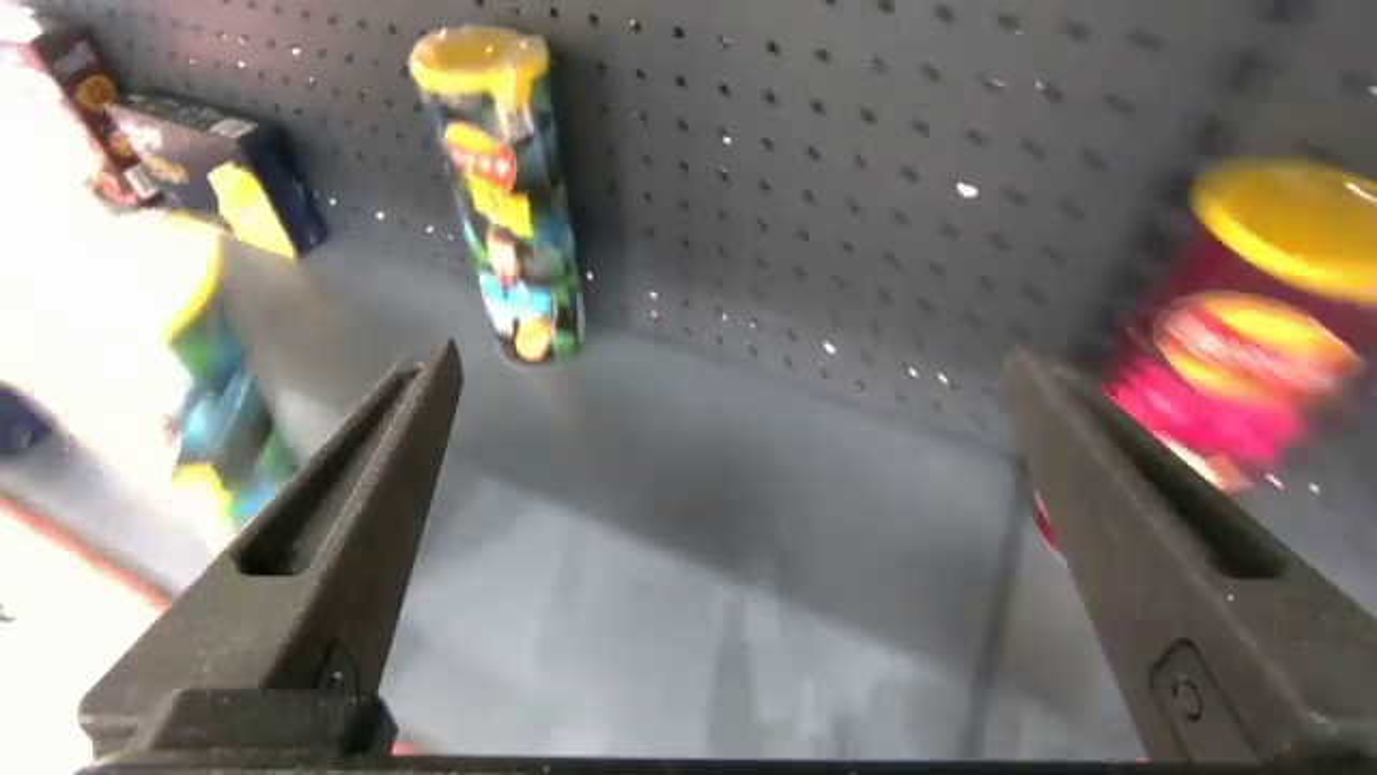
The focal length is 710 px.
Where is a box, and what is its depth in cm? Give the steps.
Location: (218, 158)
Opposite edges: (108, 108), (318, 213)
Span in pixels = √((318 - 108)² + (213 - 108)²) = 235 px
Physical span ≈ 19.8 cm
Distance from the camera = focal length · physical span / span in pixels = 710 · 19.8 / 235 = 59.8 cm
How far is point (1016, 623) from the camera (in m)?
0.375
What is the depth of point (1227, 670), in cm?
7.0
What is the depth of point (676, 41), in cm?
36.7
